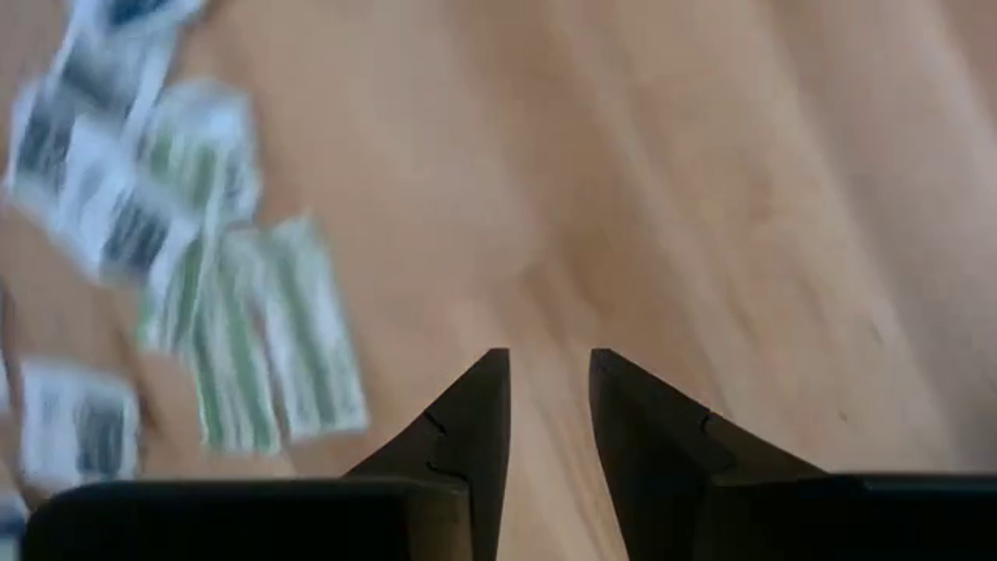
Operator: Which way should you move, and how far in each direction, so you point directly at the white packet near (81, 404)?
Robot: Left 192 millimetres / down 68 millimetres
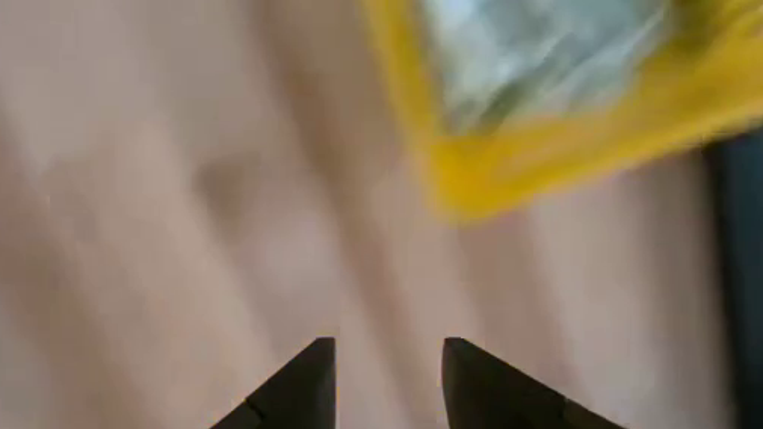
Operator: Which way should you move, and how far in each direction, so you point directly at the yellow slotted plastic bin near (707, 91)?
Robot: Right 89 millimetres / up 56 millimetres
